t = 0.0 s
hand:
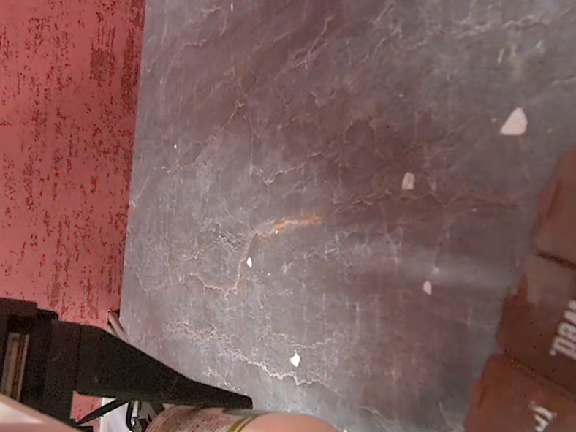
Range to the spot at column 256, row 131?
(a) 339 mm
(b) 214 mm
a
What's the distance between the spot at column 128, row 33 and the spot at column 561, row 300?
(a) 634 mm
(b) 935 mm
a
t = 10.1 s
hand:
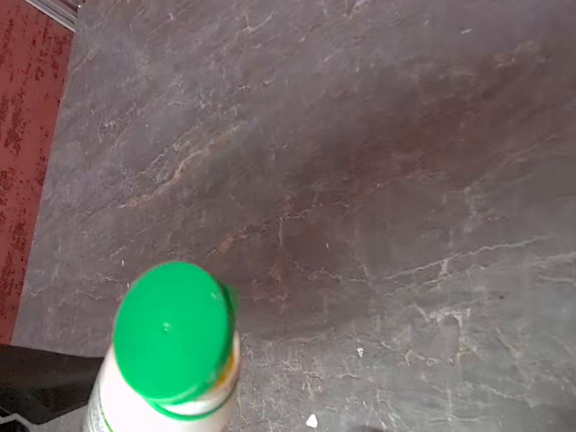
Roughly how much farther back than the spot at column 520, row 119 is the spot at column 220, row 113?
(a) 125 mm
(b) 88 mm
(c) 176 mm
c
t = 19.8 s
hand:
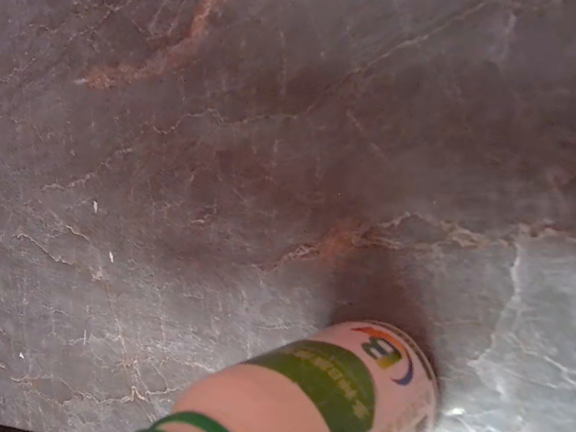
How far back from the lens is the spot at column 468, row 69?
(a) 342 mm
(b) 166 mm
b
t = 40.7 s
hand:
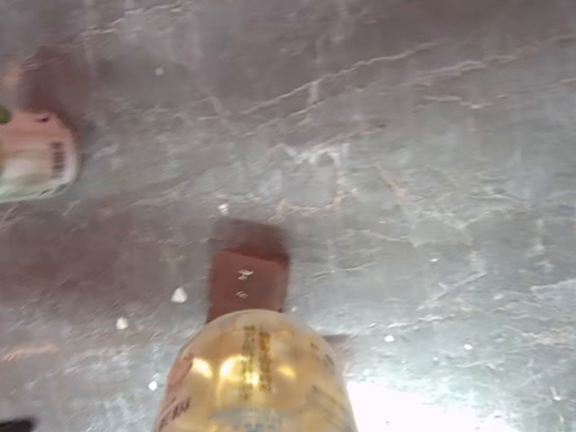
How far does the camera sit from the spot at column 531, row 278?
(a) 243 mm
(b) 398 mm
a
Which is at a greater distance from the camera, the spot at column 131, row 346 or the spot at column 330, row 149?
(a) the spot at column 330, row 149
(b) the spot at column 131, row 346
b
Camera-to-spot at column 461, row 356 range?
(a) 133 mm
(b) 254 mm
b
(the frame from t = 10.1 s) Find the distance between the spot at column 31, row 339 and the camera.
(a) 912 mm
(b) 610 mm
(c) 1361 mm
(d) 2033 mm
b
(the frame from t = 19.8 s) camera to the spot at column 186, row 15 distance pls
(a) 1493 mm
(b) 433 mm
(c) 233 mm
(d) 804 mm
c
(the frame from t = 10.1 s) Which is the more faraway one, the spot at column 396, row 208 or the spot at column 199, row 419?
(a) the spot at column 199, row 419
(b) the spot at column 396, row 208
b
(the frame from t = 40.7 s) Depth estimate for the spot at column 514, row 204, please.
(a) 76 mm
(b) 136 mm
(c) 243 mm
c
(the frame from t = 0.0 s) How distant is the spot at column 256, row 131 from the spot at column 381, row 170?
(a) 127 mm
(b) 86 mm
a
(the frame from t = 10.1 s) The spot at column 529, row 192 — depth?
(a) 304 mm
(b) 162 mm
a
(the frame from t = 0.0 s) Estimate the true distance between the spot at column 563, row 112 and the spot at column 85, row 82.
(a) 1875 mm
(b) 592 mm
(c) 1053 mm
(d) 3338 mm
b
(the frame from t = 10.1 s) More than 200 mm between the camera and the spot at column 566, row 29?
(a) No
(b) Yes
b
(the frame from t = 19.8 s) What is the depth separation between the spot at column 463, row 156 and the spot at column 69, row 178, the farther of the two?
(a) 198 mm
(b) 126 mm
b
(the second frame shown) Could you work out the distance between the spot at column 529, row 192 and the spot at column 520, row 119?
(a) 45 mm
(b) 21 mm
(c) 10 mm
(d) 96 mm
a
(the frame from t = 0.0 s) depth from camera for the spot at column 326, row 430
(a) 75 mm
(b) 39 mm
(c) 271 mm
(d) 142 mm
d
